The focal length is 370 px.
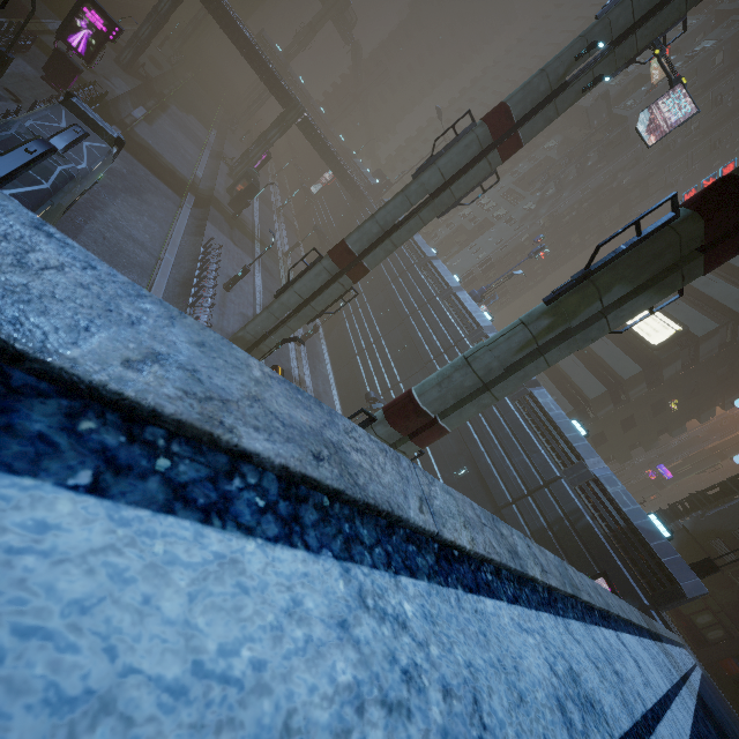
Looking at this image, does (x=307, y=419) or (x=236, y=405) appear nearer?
(x=236, y=405)

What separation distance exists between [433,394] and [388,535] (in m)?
9.68

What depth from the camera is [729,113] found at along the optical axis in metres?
47.1

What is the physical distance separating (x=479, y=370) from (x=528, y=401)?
14511mm

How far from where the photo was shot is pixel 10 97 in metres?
20.5

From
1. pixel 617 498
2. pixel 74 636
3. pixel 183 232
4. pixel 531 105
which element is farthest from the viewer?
pixel 183 232

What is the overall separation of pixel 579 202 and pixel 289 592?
60.9m

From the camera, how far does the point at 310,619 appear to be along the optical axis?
611 millimetres

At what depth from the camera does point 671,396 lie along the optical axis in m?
34.4

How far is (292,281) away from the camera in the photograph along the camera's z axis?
62.8 feet

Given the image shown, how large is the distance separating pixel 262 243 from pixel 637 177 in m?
51.0

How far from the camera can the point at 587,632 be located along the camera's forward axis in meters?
2.27

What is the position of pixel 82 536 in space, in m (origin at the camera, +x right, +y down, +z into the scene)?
(-0.34, 0.19, 0.43)

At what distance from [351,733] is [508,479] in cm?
2212

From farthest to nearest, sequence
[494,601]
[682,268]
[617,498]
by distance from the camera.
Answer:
[617,498] → [682,268] → [494,601]

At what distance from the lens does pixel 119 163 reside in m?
28.1

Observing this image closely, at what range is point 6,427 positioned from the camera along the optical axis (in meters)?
0.43

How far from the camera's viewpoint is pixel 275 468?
28.9 inches

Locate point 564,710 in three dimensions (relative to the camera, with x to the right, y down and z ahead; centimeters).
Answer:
(63, 110, 120)

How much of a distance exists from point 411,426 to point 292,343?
22.4 meters

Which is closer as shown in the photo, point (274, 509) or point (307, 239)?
point (274, 509)

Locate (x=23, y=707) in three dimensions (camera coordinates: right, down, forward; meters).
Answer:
(-0.28, 0.28, 0.30)
